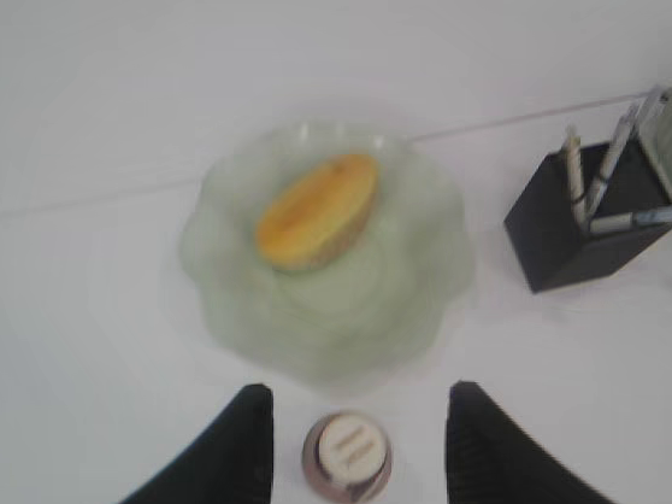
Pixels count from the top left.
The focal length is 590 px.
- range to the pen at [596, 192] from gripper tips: 33.5 centimetres
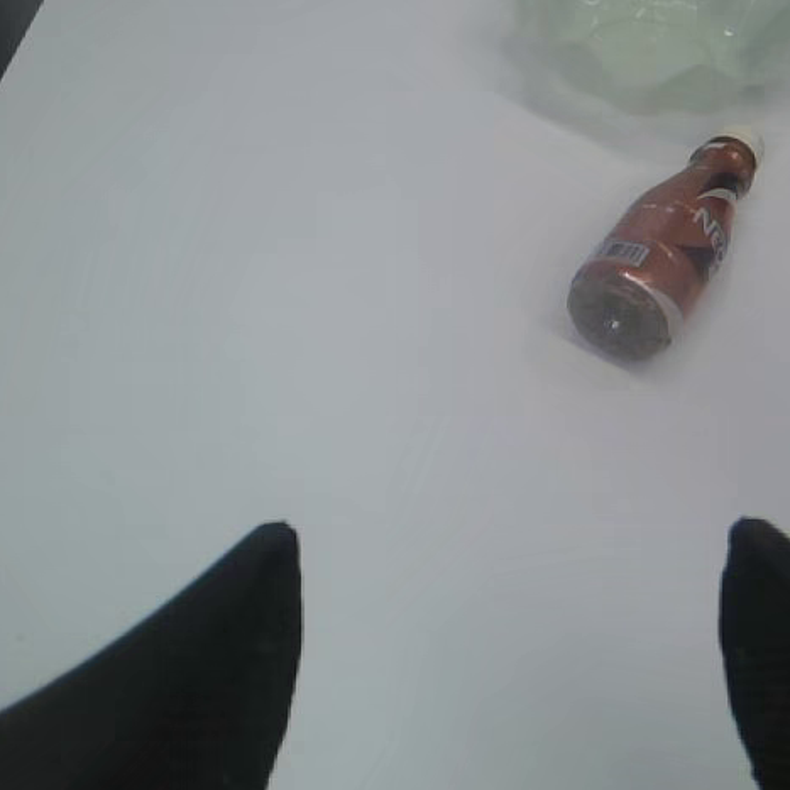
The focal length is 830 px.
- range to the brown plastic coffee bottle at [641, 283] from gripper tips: 27.9 centimetres
